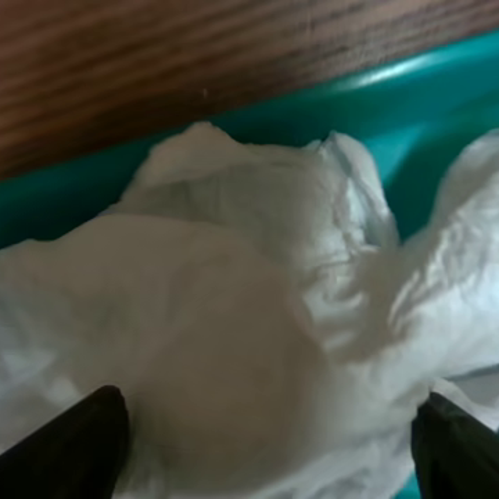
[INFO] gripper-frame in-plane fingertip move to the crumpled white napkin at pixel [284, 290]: Right 3 millimeters, up 25 millimeters.
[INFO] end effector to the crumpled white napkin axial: 8 millimeters.
